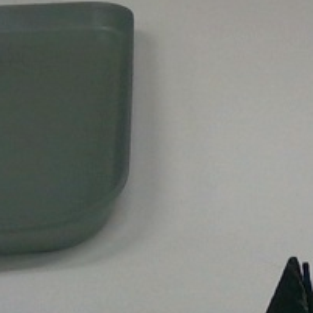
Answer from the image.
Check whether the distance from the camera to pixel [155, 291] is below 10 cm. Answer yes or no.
no
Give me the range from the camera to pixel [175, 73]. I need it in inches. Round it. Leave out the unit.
16
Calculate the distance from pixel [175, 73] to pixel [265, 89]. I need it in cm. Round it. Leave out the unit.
6
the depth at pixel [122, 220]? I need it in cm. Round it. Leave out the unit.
27
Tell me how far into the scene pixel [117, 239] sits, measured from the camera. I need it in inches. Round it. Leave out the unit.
10
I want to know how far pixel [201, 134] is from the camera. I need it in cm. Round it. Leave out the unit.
33
